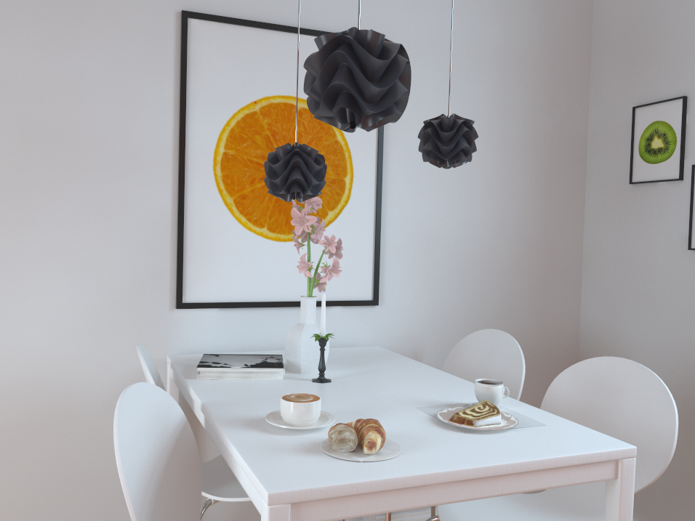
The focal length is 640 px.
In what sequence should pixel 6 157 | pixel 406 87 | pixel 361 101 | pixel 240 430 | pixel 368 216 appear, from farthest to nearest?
pixel 368 216
pixel 6 157
pixel 406 87
pixel 361 101
pixel 240 430

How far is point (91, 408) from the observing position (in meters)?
2.19

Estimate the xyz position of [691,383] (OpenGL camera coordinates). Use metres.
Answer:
(1.30, -0.47, -2.50)

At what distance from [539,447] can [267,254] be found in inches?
51.4

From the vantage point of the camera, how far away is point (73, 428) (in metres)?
2.17

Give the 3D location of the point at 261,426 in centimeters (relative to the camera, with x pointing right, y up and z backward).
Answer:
(-20, -38, -147)

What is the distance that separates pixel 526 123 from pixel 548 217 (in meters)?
0.43

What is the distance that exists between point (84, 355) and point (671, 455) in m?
1.81

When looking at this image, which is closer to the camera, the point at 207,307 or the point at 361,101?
the point at 361,101

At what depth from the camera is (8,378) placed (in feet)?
6.84

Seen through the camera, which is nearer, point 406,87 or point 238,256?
point 406,87

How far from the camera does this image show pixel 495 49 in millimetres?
2773

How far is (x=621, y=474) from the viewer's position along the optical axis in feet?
4.64

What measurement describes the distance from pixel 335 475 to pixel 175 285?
1.29 m

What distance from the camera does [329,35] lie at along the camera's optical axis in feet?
5.65

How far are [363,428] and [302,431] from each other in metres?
0.17

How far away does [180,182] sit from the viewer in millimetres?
2260

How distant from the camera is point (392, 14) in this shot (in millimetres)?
2574

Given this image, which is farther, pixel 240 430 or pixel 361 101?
pixel 361 101

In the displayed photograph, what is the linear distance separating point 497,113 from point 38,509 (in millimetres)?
2331

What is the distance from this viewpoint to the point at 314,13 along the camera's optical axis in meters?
2.44

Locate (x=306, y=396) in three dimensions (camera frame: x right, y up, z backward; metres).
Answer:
(-0.10, -0.31, -1.49)

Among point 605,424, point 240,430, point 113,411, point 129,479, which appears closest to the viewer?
point 129,479
